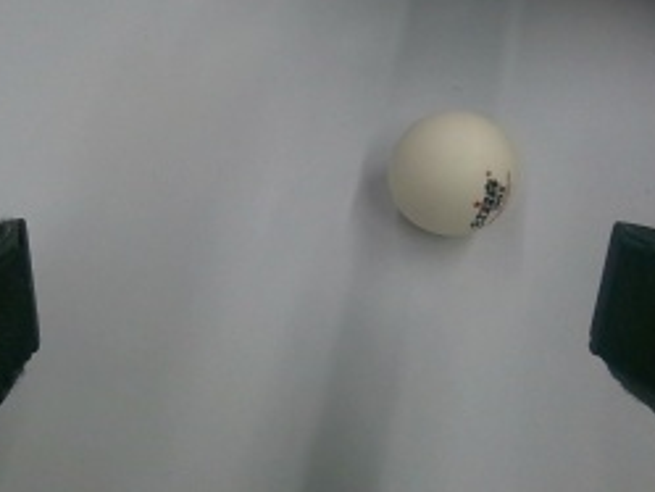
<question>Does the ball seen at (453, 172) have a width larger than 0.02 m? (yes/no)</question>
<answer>yes</answer>
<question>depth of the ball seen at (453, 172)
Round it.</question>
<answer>The distance from the camera to the ball seen at (453, 172) is 17 cm.</answer>
